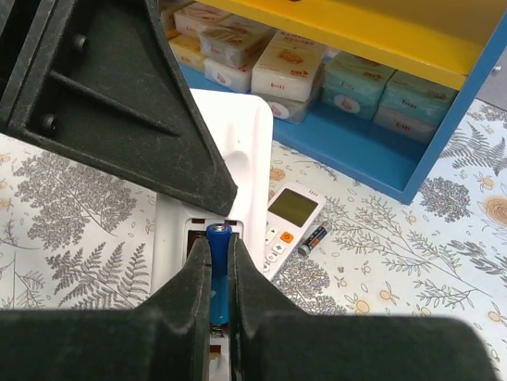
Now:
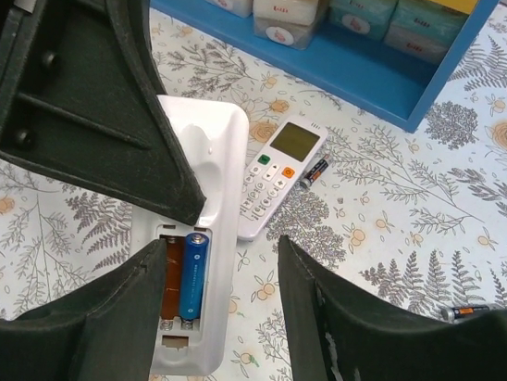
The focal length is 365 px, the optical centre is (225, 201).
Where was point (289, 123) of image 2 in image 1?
[286, 189]
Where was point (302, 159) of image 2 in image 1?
[300, 225]
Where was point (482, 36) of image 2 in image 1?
[463, 121]
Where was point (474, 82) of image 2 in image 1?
[461, 161]
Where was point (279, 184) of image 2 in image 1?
[278, 248]
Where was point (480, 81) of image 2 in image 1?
[466, 160]
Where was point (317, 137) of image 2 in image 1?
[315, 204]
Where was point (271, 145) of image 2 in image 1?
[269, 209]
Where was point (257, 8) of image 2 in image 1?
[255, 85]
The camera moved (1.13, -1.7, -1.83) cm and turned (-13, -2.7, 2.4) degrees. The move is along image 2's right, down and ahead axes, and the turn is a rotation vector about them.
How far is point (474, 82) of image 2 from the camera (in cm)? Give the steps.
Same point in image 1: (461, 161)
Lens distortion: small
With the camera's turn undone = (461, 161) rotated by (13, 2.7, -2.4) degrees = (497, 59)
Shift in x = 497 − 474 = 23 px
Pixels from centre = 497 − 225 = 272 px
Depth = (focal length × move right − pixels from centre × move ahead) ÷ shift = (365 × 1.13 − 272 × (-1.83)) ÷ 23 = (412.45 − (-497.76)) ÷ 23 = 910.21 ÷ 23 = 39.6 cm
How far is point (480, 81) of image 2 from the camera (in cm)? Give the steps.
Same point in image 1: (466, 160)
Lens distortion: small
With the camera's turn undone = (466, 160) rotated by (13, 2.7, -2.4) degrees = (503, 58)
Shift in x = 503 − 480 = 23 px
Pixels from centre = 503 − 225 = 278 px
Depth = (focal length × move right − pixels from centre × move ahead) ÷ shift = (365 × 1.13 − 278 × (-1.83)) ÷ 23 = (412.45 − (-508.74)) ÷ 23 = 921.19 ÷ 23 = 40.1 cm
